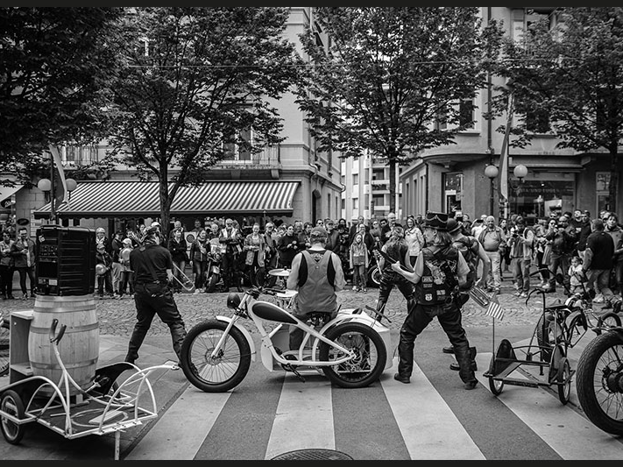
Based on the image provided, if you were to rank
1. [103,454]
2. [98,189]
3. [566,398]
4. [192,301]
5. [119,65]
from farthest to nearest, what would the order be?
1. [98,189]
2. [192,301]
3. [119,65]
4. [566,398]
5. [103,454]

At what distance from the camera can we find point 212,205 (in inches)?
934

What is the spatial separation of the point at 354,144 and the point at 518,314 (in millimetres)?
10523

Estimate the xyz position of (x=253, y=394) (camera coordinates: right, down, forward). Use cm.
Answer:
(-60, 168, 644)

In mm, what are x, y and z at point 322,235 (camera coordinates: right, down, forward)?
(122, 20, 7144)

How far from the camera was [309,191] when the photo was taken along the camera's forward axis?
28.0 m

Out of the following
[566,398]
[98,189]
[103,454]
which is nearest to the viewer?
[103,454]

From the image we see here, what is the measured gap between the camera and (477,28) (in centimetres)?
2016

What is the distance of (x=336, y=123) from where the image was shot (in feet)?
67.7

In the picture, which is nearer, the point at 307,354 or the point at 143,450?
the point at 143,450

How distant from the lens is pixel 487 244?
1466 cm

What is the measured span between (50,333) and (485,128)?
81.9 feet

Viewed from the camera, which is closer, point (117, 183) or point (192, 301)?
point (192, 301)

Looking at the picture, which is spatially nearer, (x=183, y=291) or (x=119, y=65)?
(x=119, y=65)

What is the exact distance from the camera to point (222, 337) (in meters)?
6.53

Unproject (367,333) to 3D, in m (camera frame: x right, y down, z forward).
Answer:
(0.61, 1.08, 6.70)

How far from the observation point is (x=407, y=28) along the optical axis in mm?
19235

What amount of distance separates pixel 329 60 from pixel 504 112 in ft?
30.3

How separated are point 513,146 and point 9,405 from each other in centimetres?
2107

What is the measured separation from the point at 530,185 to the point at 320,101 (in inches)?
471

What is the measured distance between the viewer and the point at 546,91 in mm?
20153

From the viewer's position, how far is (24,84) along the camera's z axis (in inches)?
324

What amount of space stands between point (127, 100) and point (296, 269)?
48.8ft
